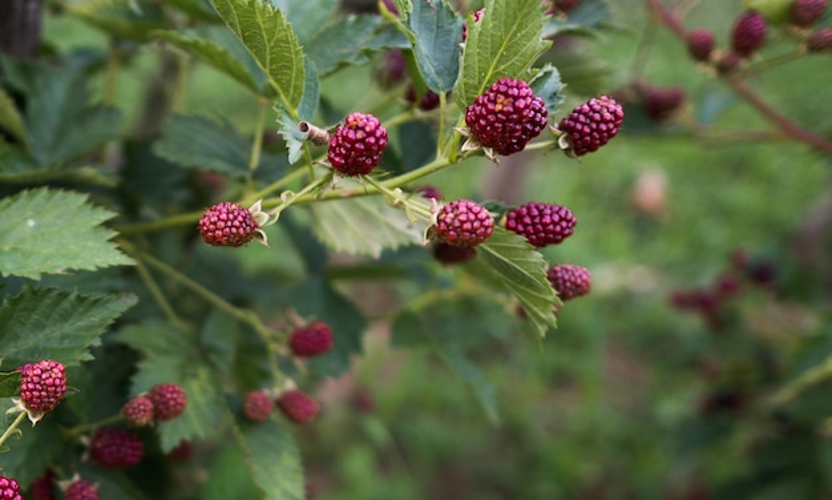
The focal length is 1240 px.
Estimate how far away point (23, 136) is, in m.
0.420
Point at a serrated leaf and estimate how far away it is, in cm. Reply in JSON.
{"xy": [364, 226], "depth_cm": 40.2}
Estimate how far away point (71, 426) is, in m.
0.389
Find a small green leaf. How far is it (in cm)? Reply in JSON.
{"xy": [521, 275], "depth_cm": 33.9}
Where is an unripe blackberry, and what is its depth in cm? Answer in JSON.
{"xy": [507, 116], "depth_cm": 31.7}
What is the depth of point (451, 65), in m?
0.349
